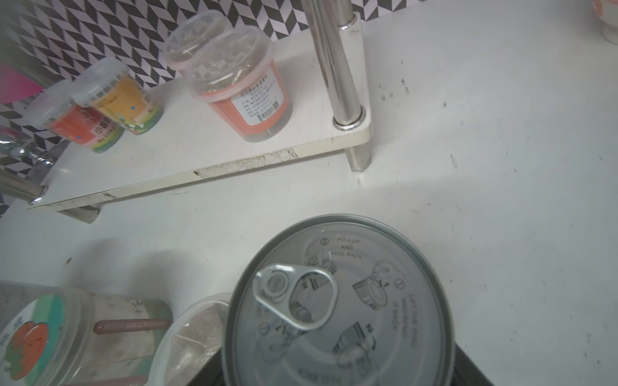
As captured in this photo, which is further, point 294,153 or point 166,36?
point 166,36

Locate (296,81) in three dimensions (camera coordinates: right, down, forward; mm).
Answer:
(-33, -128, 243)

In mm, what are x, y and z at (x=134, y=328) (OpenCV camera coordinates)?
(-169, 104, 189)

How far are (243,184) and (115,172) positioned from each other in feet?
0.511

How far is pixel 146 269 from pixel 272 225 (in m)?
0.175

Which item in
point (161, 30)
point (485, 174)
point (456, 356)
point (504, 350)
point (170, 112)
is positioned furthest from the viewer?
point (161, 30)

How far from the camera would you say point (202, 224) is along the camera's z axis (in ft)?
0.906

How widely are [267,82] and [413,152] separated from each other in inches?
6.35

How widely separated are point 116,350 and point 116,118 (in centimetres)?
25.6

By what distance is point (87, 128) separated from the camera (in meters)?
0.285

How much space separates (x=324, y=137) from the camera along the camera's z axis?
0.193 m

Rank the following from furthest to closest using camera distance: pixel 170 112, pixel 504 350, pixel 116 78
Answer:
pixel 170 112
pixel 116 78
pixel 504 350

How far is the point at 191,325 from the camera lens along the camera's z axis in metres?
0.152

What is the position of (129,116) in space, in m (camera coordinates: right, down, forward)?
(-0.255, -0.104, 0.278)

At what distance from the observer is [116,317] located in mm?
179

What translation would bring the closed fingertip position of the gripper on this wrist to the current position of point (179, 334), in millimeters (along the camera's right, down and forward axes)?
(-105, 36, 57)

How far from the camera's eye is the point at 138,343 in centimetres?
19.0

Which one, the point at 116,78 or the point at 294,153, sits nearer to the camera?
the point at 294,153

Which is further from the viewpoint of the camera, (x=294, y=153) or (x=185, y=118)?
(x=185, y=118)

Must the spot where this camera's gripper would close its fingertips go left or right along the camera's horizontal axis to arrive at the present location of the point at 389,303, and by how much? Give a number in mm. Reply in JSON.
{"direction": "right", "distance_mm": 21}

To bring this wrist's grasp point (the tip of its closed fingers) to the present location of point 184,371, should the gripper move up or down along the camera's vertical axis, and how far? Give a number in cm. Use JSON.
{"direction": "down", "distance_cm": 5.2}

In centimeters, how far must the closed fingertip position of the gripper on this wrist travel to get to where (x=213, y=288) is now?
18.6

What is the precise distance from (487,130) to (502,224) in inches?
3.90

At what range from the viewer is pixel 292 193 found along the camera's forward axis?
0.258 meters

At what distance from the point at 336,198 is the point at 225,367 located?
0.608 feet

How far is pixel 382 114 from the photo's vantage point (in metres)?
0.274

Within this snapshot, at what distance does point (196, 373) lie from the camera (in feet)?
0.451
